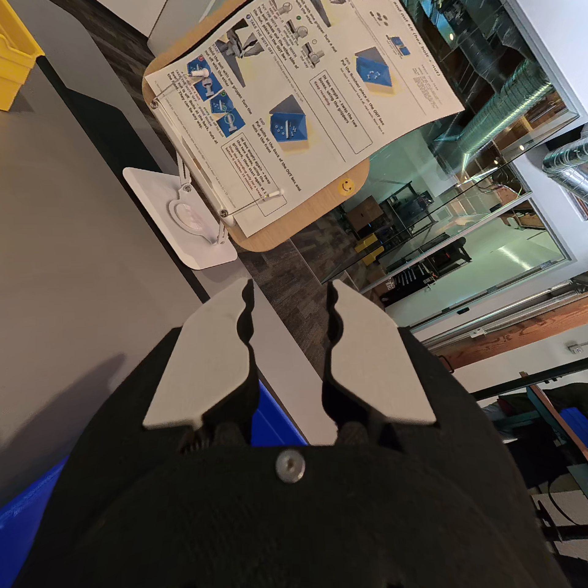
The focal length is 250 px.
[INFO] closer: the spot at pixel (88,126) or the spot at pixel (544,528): the spot at pixel (88,126)
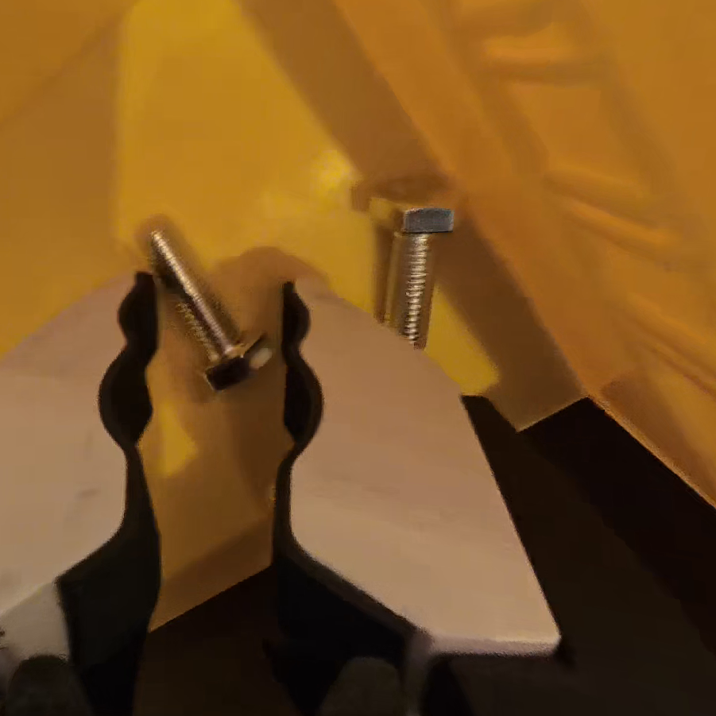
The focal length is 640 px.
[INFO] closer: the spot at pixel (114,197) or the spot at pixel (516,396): the spot at pixel (114,197)
